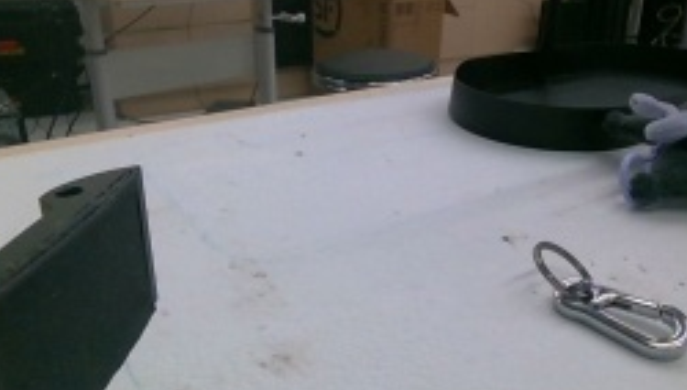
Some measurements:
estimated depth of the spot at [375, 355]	21 cm.
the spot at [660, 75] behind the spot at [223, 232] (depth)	28 cm.
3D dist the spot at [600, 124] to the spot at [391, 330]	24 cm.
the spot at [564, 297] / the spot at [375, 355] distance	8 cm.
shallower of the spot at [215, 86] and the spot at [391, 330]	The spot at [391, 330].
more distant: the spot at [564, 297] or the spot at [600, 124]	The spot at [600, 124].
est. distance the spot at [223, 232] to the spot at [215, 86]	204 cm.
